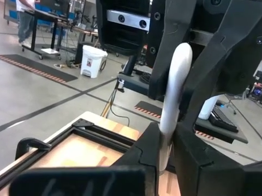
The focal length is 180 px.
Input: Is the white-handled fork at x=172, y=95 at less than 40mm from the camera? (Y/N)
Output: N
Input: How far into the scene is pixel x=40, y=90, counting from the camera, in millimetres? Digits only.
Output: 2808
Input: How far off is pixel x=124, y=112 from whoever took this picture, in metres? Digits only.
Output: 2.835
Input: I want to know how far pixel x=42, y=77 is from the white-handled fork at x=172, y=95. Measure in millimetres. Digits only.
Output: 3539
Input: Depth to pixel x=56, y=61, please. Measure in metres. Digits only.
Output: 4.336
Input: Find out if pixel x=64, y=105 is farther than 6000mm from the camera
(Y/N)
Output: N
